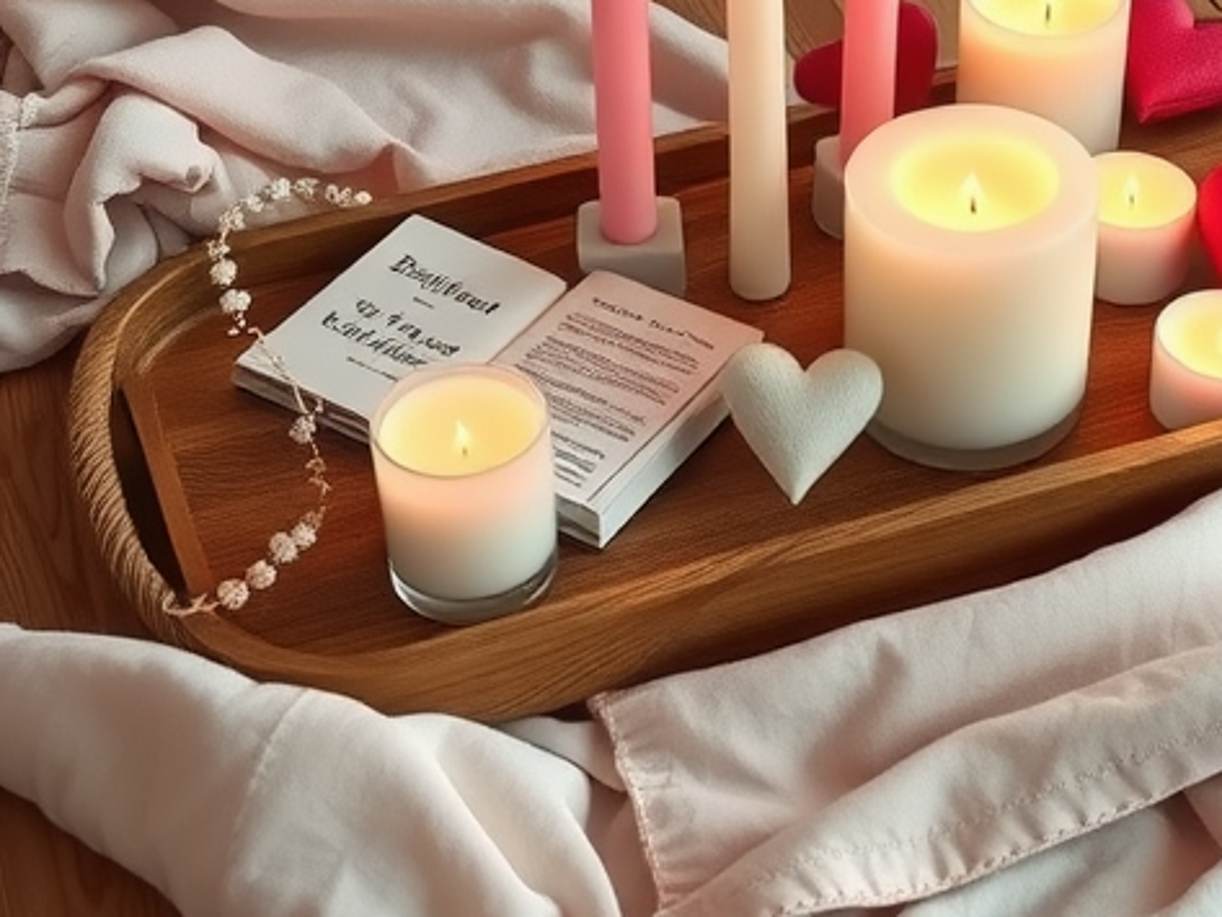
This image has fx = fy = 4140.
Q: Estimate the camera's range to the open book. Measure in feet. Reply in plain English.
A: From the lens, the open book is about 5.0 feet away.
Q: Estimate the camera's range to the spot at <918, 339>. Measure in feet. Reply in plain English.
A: From the lens, the spot at <918, 339> is about 4.8 feet away.
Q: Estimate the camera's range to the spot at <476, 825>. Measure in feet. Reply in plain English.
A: From the lens, the spot at <476, 825> is about 4.5 feet away.
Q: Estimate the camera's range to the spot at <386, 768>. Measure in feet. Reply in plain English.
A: From the lens, the spot at <386, 768> is about 4.5 feet away.
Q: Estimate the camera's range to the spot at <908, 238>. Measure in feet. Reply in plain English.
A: From the lens, the spot at <908, 238> is about 4.8 feet away.
